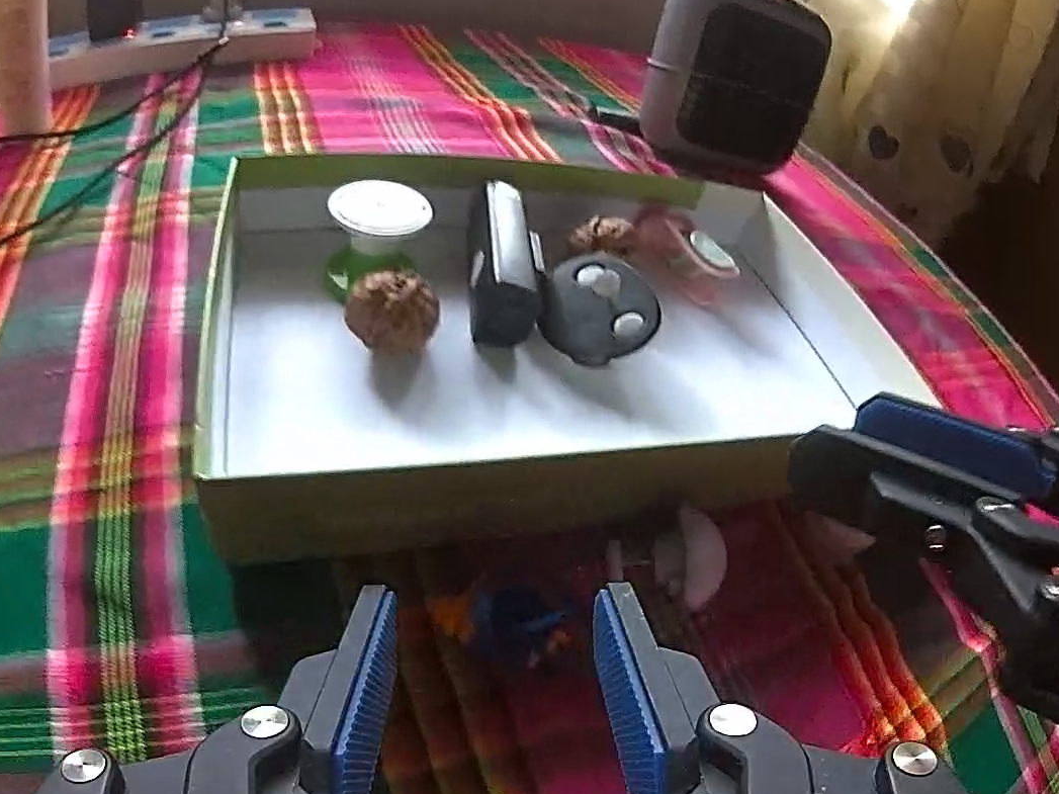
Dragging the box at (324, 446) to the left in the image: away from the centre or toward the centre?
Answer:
Away from the centre.
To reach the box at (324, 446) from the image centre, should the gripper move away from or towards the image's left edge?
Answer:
Towards.
